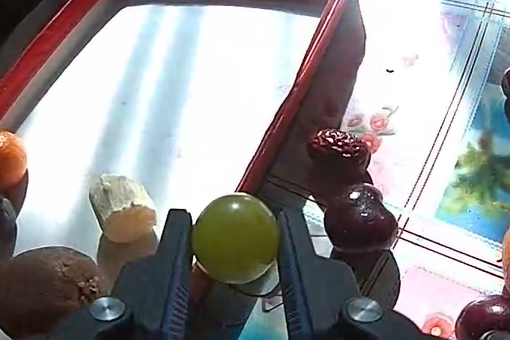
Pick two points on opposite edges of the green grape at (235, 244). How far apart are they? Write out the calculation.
Physical size ≈ 2.4 cm
Endpoints: (235, 193), (235, 283)
Apparent size = 283 - 193 = 90 px
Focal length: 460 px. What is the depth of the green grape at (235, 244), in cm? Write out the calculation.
Depth = focal length * physical size / apparent size = 460 * 2.4 / 90 = 12.3 cm
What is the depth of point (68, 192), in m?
0.245
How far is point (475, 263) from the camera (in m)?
0.159
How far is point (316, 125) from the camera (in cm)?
22.9
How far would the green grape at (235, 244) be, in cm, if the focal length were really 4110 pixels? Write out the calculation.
Depth = focal length * physical size / apparent size = 4110 * 2.4 / 90 = 109.6 cm
